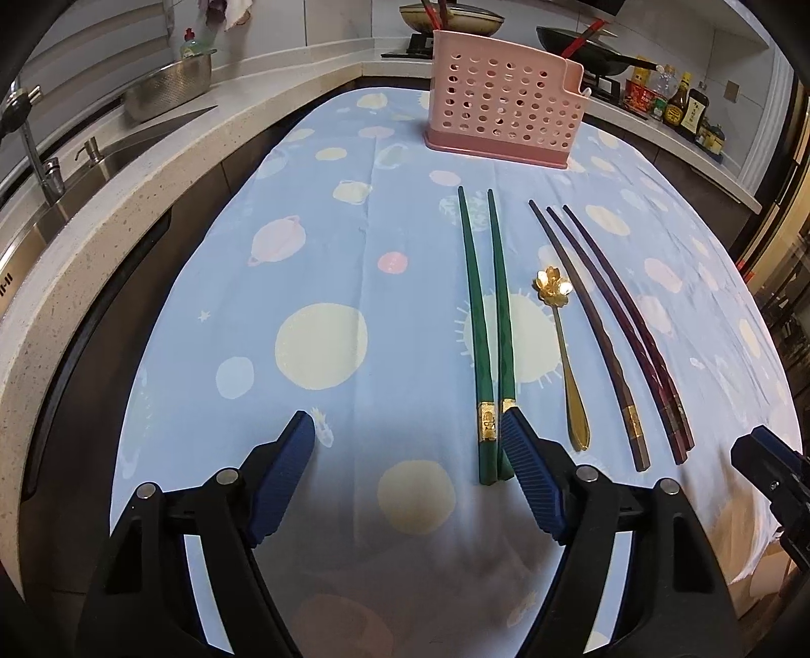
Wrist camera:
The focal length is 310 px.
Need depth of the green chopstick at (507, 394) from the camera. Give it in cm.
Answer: About 14.9 cm.
